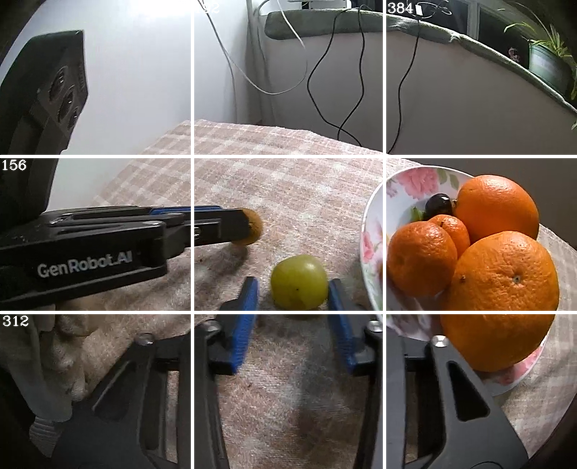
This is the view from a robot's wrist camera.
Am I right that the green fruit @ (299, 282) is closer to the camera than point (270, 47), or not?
Yes.
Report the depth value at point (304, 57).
39.5 centimeters.
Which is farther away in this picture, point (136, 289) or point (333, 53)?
Point (333, 53).
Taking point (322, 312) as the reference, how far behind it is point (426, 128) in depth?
27.0 centimeters.
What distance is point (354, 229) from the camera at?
16.5 centimeters.
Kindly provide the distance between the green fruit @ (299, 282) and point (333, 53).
47.7 centimeters.
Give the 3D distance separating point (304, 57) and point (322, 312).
51.5 centimeters.
